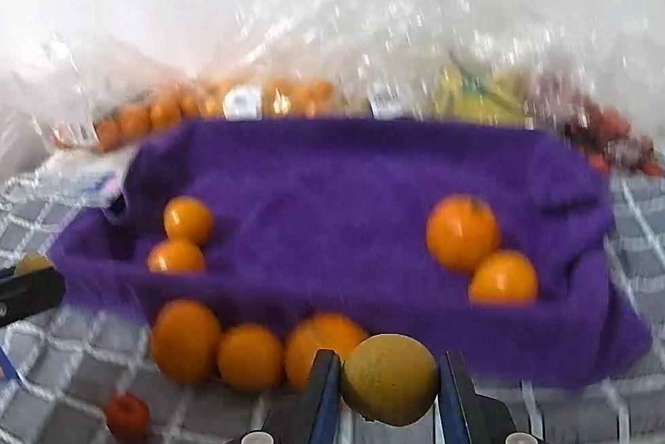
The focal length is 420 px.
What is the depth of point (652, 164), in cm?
34.3
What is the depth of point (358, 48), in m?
0.401
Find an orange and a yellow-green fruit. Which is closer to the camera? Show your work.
Orange: at (462, 227), depth ≈ 22.9 cm
Yellow-green fruit: at (390, 376), depth ≈ 10.7 cm
Comparison: 10.7 < 22.9
Closer: yellow-green fruit
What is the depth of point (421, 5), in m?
0.368
